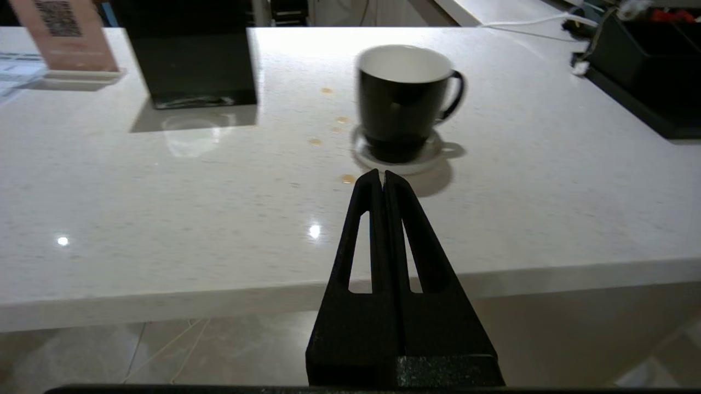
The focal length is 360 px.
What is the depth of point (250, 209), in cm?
33.1
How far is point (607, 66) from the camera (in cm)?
52.9
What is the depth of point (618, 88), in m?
0.505
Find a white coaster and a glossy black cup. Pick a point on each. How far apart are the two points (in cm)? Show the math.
White coaster: pixel (427, 159), depth ≈ 37.4 cm
Glossy black cup: pixel (405, 73), depth ≈ 37.0 cm
Difference across the image ≈ 9.3 cm
Depth difference = 37.4 - 37.0 = 0.4 cm
Distance = √(difference across the image² + depth difference²) = √(9.3² + 0.4²) = 9.3 cm
